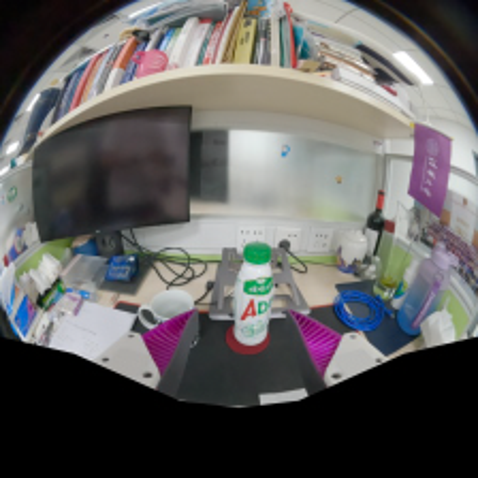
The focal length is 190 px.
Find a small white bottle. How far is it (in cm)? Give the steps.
Position in the image: (255, 299)
Endpoints: (233, 293), (272, 293)
Apparent size = 272 − 233 = 39 px
True size ≈ 5.9 cm
Depth = focal length × true size ÷ apparent size = 190 × 5.9 ÷ 39 = 28.7 cm
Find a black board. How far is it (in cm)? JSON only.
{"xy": [246, 374], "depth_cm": 26.1}
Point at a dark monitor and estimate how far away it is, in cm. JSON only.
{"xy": [118, 171], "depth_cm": 38.0}
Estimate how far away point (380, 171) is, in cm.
50.3
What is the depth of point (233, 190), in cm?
55.5
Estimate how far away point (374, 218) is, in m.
0.506
